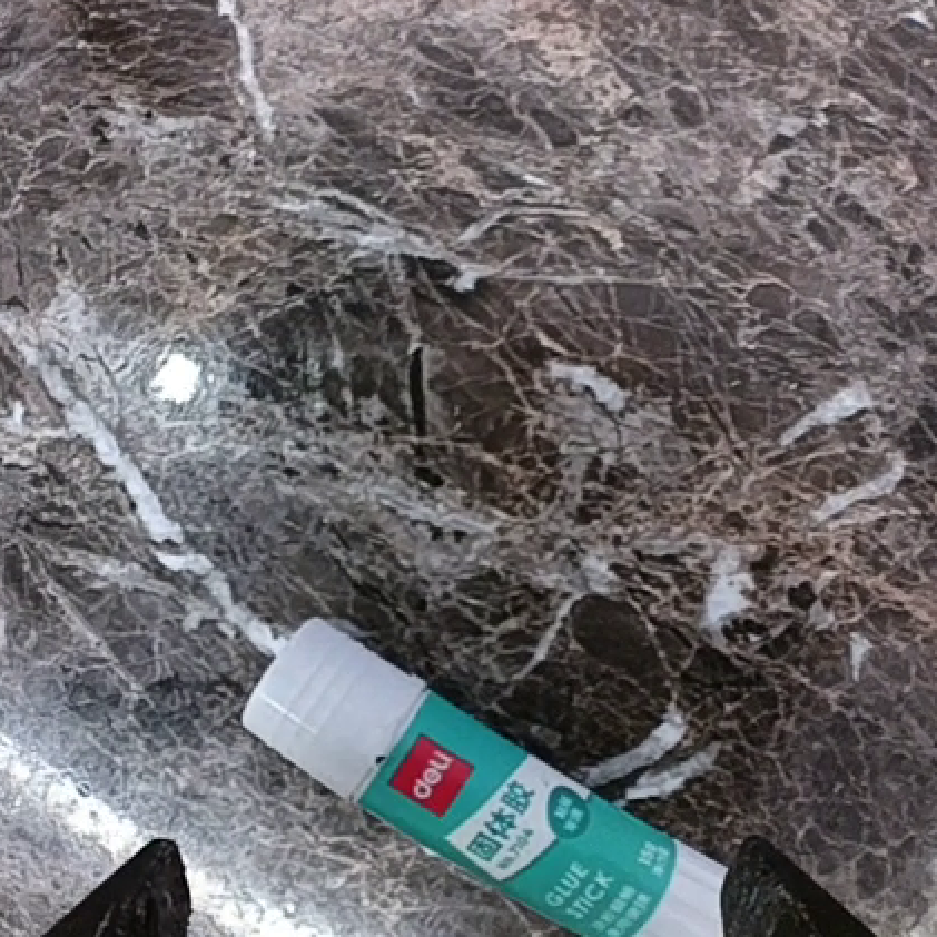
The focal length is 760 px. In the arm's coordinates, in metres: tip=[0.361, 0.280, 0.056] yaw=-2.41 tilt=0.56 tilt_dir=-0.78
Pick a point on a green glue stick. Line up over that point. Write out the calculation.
Green glue stick: at (337, 708)
Spot straight below the gripper: (461, 837)
Gap right in the picture ≈ -0.020 m
Gap up in the picture ≈ 0.021 m
Picture right, in the arm's axes = (cos(yaw), sin(yaw)) = (cos(-2.41), sin(-2.41)) = (-0.744, -0.668)
Picture up, in the arm's axes = (-sin(yaw), cos(yaw)) = (0.668, -0.744)
Move = gap right × picture right + gap up × picture up = -0.020 × (-0.744, -0.668) + 0.021 × (0.668, -0.744) = (0.029, -0.002) m
Goal = tip + move = (0.361, 0.280) + (0.029, -0.002) = (0.390, 0.278) m
Length of the move = √(0.029² + (-0.002)²) = 0.029 m
Already lined up (within 0.02 m)? 0.029 ≥ 0.02, so no
